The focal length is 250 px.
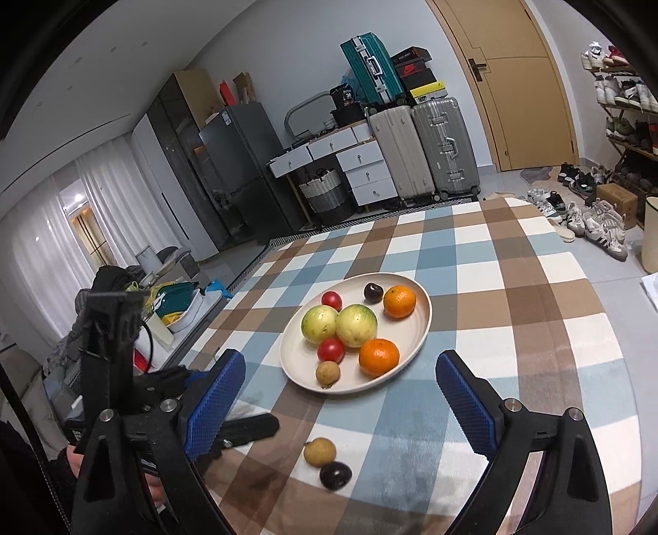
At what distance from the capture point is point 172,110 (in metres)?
1.85

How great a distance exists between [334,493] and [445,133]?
1813mm

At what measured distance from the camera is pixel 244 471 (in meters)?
0.20

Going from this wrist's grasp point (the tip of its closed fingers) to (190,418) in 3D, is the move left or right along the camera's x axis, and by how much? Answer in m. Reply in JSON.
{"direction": "left", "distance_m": 0.050}

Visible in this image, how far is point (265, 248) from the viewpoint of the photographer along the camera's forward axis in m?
2.44

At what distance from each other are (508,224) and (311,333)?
1.254 ft

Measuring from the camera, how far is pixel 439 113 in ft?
4.19

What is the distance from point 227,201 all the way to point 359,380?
2807 millimetres

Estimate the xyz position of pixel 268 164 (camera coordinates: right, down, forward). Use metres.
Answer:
(-0.638, -1.061, 1.968)

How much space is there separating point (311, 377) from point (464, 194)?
1.76 m

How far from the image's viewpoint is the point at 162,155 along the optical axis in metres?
2.30

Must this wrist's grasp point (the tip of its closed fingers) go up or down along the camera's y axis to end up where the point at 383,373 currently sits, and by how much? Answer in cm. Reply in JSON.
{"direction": "down", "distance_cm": 4.9}

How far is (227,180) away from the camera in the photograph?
2.17 meters

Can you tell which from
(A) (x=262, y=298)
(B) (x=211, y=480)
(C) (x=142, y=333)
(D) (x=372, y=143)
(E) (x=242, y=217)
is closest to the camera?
(B) (x=211, y=480)

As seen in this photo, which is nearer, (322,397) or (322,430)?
(322,430)

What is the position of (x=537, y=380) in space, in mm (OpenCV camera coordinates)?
(178, 86, 165)

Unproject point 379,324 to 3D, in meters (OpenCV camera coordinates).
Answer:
(0.048, 0.048, 0.312)

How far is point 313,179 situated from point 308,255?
1.63 m

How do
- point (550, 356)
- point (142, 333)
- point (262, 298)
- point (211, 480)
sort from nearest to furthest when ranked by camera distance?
1. point (550, 356)
2. point (211, 480)
3. point (262, 298)
4. point (142, 333)

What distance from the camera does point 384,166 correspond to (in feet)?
5.55

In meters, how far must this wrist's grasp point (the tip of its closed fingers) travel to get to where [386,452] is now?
0.12

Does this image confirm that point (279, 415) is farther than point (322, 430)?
Yes

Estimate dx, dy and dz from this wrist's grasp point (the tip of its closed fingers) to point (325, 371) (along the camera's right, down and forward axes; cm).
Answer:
(-1.7, 5.3, 12.4)

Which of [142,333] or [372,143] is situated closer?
[142,333]

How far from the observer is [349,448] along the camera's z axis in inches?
7.77

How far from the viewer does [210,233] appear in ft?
9.56

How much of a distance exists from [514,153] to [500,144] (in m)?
0.15
